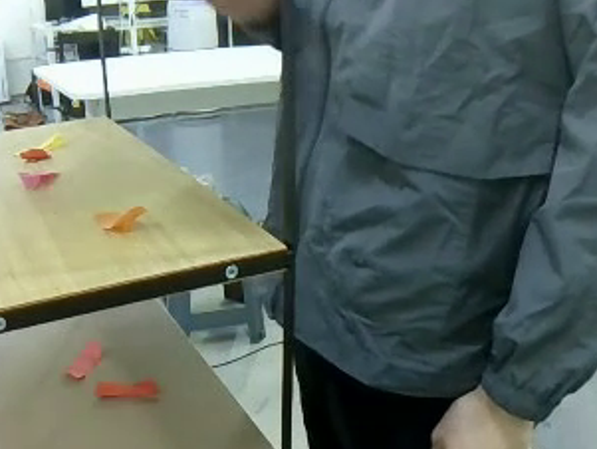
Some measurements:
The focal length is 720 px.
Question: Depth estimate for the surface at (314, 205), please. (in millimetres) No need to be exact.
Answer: 628 millimeters

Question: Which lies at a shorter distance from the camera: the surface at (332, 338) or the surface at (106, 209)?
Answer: the surface at (106, 209)

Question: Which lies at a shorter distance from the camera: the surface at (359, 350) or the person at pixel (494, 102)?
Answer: the person at pixel (494, 102)

